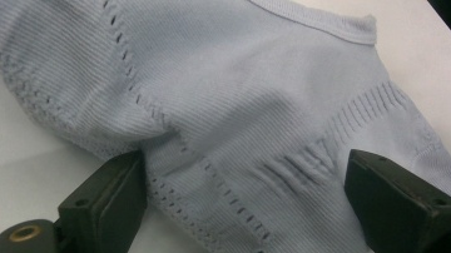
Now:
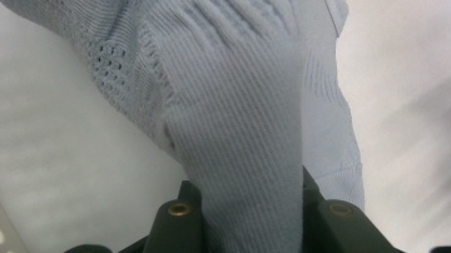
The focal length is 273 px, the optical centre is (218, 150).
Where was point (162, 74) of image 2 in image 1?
moved
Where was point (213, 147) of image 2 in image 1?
moved
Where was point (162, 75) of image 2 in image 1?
moved
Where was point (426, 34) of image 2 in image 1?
[413, 98]
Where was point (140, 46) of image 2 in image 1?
moved
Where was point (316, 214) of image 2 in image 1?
on the gripper
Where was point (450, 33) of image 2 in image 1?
[434, 98]
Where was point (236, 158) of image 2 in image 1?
moved
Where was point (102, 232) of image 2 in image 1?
out of view
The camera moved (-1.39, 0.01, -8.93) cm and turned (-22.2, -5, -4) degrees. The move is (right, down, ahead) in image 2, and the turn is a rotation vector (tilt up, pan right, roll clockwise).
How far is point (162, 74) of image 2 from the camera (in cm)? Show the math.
In image 1: it moved, so can't triangulate
Depth by eye ~ 7.4 cm
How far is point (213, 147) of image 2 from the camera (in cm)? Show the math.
In image 1: it moved, so can't triangulate
Depth by eye ~ 7.2 cm
